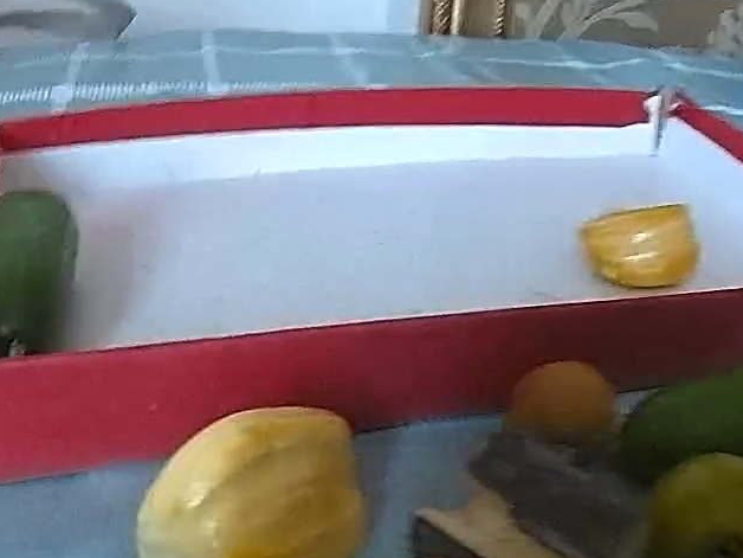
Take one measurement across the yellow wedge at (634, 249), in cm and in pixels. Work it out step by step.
True span ≈ 4.1 cm
Edge pixels: (585, 256), (698, 242)
Span in pixels = √((698 - 585)² + (256 - 242)²) = 114 px
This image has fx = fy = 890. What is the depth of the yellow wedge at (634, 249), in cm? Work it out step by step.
Distance from the camera = focal length · true span / span in pixels = 890 · 4.1 / 114 = 32.0 cm
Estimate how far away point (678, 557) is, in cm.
17.4
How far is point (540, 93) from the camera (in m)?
0.40
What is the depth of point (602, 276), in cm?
31.5
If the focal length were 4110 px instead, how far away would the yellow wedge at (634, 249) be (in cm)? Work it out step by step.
Distance from the camera = focal length · true span / span in pixels = 4110 · 4.1 / 114 = 147.8 cm
